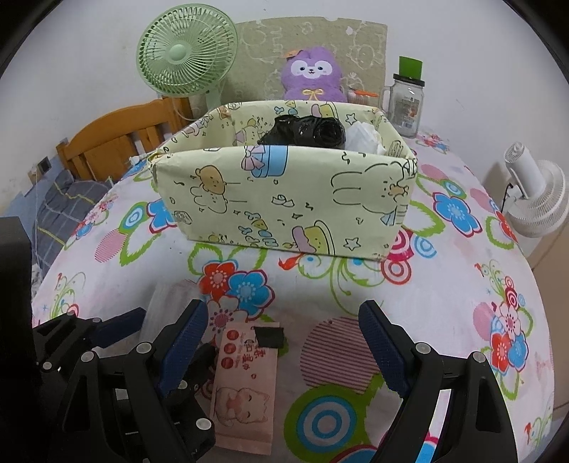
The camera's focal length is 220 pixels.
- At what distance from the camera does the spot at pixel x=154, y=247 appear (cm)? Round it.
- about 21 centimetres
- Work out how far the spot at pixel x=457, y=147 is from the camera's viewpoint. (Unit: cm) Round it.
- about 46 centimetres
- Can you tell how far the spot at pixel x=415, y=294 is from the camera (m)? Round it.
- about 0.15 metres
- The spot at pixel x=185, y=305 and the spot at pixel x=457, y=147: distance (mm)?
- about 766 millimetres
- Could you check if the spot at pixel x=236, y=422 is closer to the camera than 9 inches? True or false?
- true
